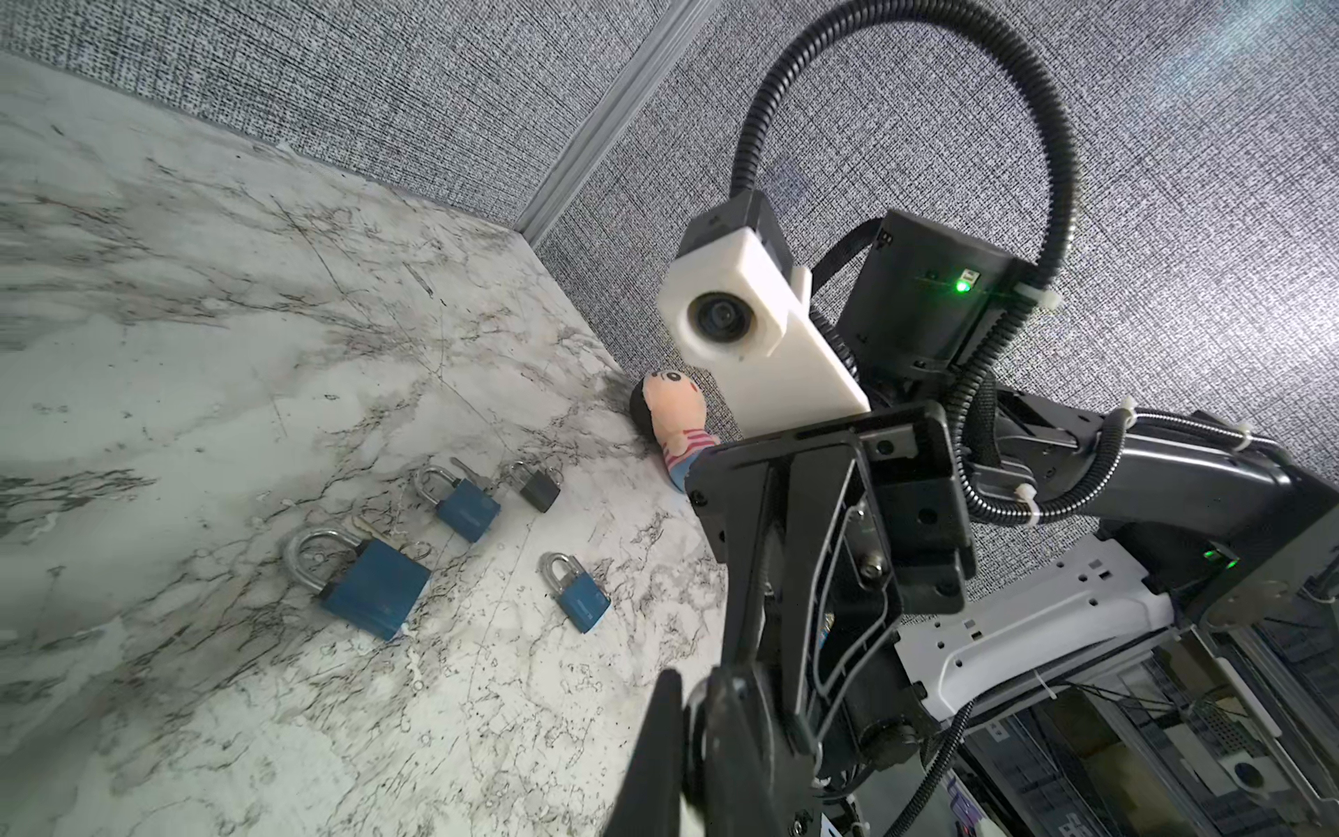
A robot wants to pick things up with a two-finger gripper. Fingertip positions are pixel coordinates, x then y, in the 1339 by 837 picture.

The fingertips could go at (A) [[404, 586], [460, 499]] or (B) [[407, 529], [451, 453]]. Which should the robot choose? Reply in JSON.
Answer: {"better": "B", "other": "finger_hits_object"}

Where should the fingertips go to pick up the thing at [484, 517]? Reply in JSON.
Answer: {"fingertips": [[435, 550], [469, 467]]}

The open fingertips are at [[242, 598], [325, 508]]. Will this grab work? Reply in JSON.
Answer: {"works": false, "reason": "slips"}

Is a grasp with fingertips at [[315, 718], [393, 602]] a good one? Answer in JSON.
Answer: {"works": false, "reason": "finger_hits_object"}

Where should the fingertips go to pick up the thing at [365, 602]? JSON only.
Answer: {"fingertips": [[296, 651], [391, 522]]}

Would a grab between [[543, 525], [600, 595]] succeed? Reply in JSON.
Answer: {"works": false, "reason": "slips"}

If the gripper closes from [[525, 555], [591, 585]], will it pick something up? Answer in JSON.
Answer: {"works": false, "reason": "slips"}

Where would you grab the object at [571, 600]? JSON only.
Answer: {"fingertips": [[547, 626], [598, 565]]}

